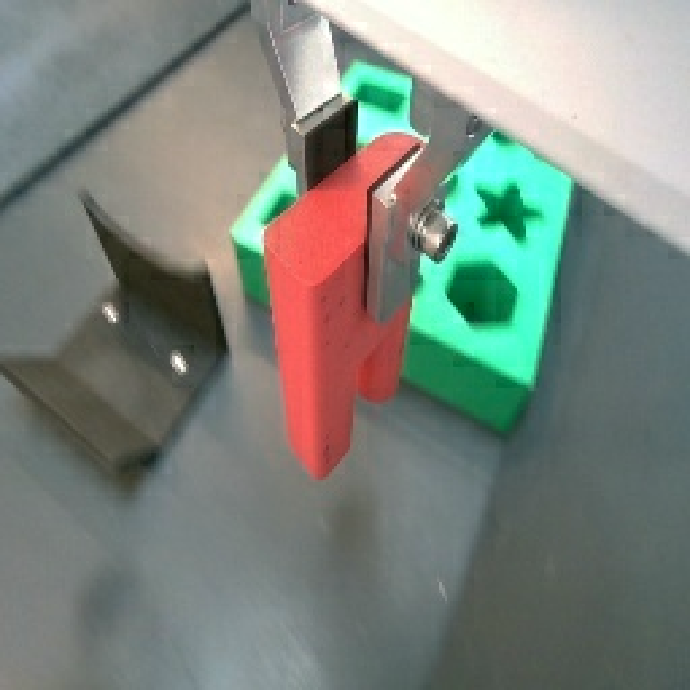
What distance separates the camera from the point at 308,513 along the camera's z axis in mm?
277

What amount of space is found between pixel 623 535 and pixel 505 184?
0.228 m

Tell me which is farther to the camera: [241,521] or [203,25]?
[203,25]

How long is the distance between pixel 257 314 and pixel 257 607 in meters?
0.173

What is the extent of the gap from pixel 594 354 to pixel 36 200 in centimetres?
51.2

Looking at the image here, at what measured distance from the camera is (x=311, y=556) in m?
0.265

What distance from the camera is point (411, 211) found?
0.113 metres

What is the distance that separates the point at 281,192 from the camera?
35.0cm

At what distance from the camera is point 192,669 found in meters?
0.236

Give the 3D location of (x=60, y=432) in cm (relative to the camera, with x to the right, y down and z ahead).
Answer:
(-20.2, 4.8, 30.4)

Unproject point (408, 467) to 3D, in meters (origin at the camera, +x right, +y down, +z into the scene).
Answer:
(0.049, 0.064, 0.291)

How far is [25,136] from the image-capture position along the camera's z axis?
1.422 ft

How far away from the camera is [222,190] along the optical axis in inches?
16.88

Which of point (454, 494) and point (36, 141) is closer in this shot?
point (454, 494)

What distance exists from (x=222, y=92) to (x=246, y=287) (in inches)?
10.21

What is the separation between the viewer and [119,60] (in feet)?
1.631

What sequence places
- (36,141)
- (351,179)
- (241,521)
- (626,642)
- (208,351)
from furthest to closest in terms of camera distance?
(36,141)
(208,351)
(241,521)
(626,642)
(351,179)

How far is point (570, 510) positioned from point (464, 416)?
93 mm

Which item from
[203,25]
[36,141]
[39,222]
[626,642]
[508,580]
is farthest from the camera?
[203,25]

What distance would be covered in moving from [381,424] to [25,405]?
268 millimetres

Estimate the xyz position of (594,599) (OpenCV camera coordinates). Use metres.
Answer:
(0.119, 0.088, 0.192)

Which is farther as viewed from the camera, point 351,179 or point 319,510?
point 319,510

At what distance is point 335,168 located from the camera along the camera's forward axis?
0.461 ft
